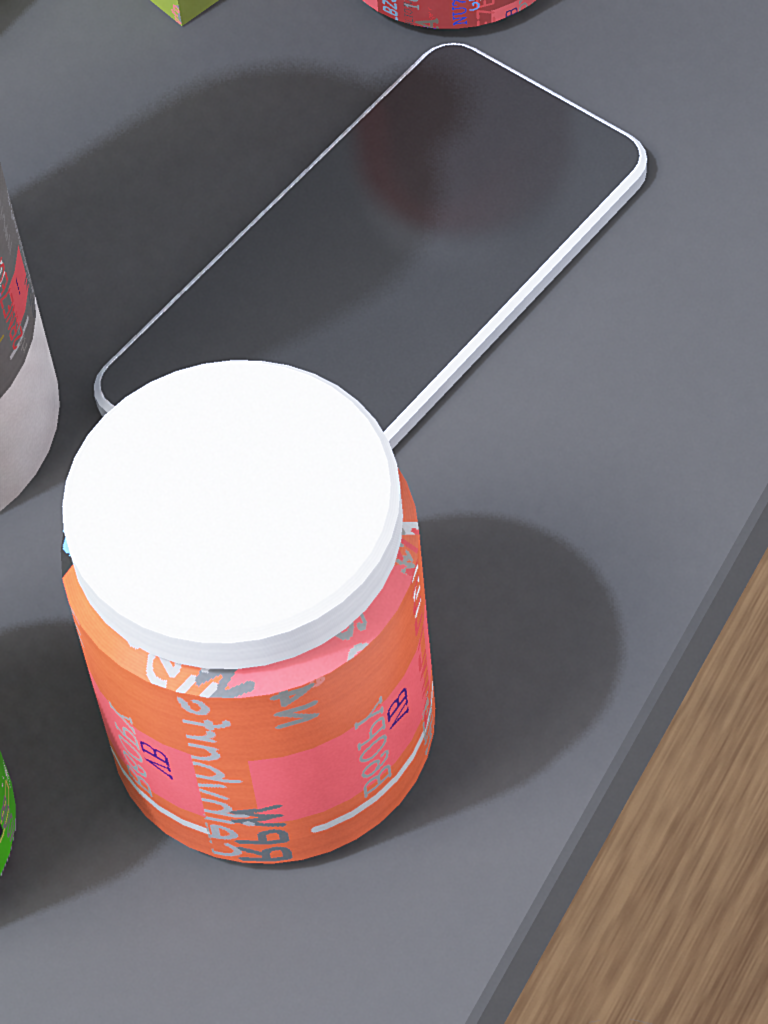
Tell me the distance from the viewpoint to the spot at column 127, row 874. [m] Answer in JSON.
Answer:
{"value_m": 0.705}
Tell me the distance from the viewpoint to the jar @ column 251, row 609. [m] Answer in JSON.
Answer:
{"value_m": 0.619}
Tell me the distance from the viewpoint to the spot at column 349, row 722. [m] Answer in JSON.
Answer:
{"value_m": 0.655}
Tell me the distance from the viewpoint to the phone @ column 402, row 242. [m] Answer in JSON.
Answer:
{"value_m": 0.796}
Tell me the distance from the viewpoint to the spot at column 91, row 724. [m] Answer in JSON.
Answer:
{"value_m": 0.728}
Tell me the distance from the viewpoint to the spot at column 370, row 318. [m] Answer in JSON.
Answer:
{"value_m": 0.782}
